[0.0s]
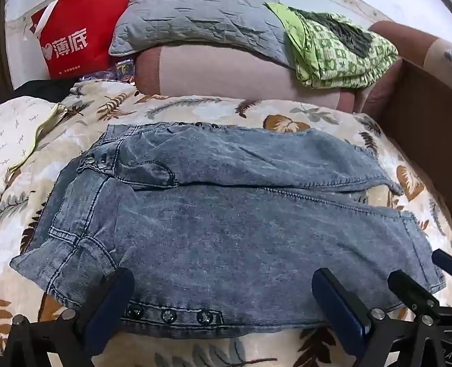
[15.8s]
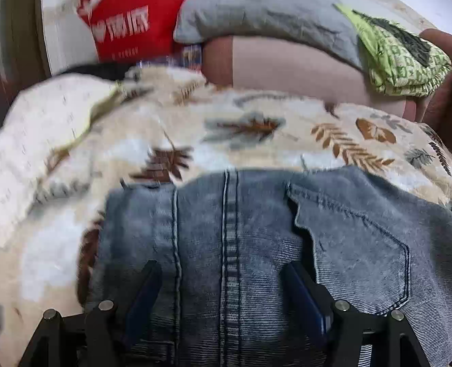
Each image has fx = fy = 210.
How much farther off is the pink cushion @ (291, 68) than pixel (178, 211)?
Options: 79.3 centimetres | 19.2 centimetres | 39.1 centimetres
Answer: 39.1 centimetres
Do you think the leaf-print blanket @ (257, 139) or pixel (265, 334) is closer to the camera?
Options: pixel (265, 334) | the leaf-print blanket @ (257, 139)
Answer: pixel (265, 334)
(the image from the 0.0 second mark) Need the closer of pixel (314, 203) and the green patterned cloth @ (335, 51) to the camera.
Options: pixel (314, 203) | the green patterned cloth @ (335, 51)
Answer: pixel (314, 203)
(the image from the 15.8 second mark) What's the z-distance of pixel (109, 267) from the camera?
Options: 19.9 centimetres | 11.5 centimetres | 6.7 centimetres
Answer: 11.5 centimetres
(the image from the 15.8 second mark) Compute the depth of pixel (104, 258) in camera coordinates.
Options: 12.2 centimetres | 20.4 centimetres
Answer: 12.2 centimetres
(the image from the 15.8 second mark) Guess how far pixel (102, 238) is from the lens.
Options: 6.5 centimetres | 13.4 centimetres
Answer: 13.4 centimetres
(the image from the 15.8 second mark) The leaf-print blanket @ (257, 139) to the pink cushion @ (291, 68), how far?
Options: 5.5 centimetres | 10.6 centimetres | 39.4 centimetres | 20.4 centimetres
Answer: 39.4 centimetres
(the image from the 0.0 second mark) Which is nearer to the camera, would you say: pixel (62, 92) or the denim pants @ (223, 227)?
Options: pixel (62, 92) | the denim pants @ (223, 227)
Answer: the denim pants @ (223, 227)
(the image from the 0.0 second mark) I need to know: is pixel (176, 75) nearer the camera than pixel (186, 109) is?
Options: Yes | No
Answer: No
